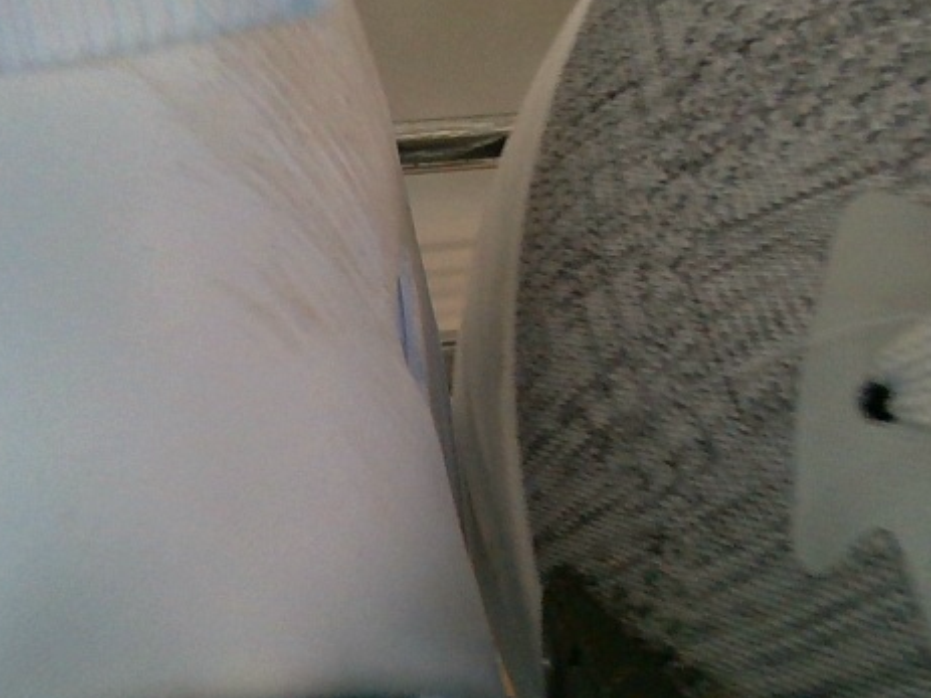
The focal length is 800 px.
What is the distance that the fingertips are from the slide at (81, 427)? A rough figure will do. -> 54mm
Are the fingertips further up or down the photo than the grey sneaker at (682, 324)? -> down
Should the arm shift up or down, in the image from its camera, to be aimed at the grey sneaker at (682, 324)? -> up
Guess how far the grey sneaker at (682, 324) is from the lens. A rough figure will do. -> 93mm
